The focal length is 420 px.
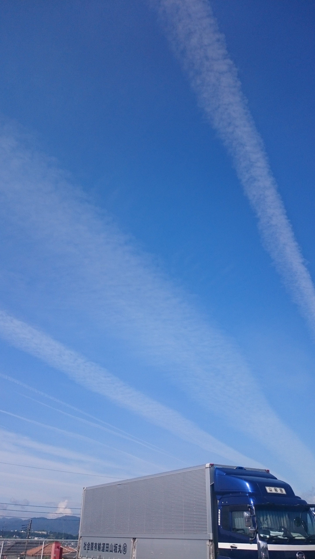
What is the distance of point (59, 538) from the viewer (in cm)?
3556

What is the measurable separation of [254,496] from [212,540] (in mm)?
2024

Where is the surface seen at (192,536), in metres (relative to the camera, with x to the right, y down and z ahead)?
(1.20, 8.73, 14.33)

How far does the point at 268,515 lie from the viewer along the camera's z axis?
42.2ft

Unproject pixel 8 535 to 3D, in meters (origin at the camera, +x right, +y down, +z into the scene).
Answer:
(-18.11, 31.14, 51.22)

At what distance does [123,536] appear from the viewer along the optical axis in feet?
60.1

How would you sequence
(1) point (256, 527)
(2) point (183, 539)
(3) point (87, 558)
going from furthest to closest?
(3) point (87, 558)
(2) point (183, 539)
(1) point (256, 527)

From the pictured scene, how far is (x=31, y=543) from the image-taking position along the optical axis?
31859 millimetres

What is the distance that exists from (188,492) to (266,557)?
13.0 ft

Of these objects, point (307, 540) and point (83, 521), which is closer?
point (307, 540)

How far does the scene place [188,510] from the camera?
49.1 ft

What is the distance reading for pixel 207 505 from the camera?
558 inches

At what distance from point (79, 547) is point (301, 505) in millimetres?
14452

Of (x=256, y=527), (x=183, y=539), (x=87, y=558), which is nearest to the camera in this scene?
(x=256, y=527)

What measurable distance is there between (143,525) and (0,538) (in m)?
23.0

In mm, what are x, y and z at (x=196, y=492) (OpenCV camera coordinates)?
(1391, 7520, 14883)

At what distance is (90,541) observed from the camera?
2138 centimetres

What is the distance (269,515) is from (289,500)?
136 centimetres

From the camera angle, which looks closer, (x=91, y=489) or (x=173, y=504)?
(x=173, y=504)

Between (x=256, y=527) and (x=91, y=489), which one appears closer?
(x=256, y=527)

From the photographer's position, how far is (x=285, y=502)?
44.6 feet

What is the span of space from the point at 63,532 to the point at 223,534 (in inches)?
2866

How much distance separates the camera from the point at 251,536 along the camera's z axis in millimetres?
12453
